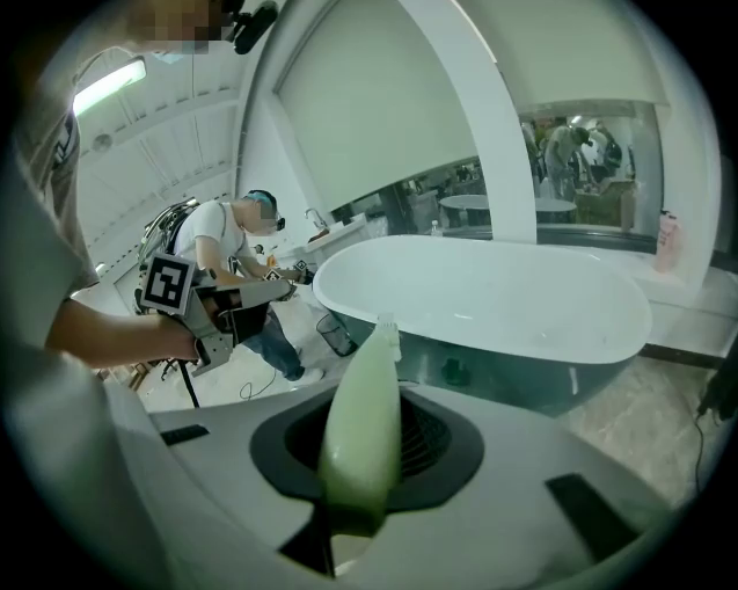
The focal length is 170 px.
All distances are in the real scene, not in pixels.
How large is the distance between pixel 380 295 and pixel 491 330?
62.1 cm

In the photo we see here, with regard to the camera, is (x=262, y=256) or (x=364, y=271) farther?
(x=262, y=256)

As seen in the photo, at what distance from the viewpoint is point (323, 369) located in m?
1.194

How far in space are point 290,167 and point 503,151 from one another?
182.1 centimetres

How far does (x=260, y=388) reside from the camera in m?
1.211

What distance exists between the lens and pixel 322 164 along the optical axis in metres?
1.375

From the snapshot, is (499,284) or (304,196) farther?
(304,196)

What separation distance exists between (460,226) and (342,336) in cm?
126.9

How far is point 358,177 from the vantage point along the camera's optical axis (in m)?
1.221

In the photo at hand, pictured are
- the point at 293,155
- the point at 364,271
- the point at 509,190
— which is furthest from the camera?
the point at 293,155

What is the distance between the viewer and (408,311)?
40.12 inches

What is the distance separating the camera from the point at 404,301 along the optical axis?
40.34 inches

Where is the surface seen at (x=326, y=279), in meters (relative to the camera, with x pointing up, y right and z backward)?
(0.071, -0.202, -0.807)

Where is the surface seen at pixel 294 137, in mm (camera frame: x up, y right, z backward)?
(1650, -780, -1372)

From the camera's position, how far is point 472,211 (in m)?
1.127

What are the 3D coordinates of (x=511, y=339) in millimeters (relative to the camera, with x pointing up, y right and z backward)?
(-209, 668, -675)

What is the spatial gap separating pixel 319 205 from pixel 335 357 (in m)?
1.501

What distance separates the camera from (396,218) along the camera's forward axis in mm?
1348

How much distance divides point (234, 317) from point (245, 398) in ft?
5.002

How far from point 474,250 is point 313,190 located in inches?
64.84

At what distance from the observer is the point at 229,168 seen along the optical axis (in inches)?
99.81

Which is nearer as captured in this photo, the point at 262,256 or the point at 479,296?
the point at 479,296

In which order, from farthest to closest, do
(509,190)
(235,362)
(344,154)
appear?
(235,362) > (344,154) > (509,190)
